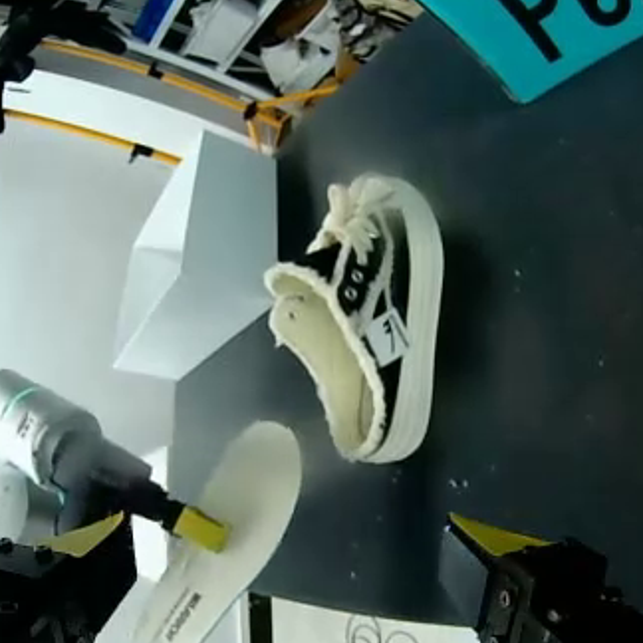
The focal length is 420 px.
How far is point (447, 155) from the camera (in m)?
0.340
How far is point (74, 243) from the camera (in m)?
1.596
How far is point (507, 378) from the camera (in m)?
0.268
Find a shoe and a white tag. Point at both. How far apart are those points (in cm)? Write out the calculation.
Shoe: pixel (356, 304), depth ≈ 29.3 cm
White tag: pixel (387, 338), depth ≈ 30.3 cm
Gap in the image plane ≈ 3.4 cm
Depth gap = 30.3 - 29.3 = 1.0 cm
Total distance = sqrt(gap in the image plane^2 + depth gap^2) = sqrt(3.4^2 + 1.0^2) = 3.5 cm
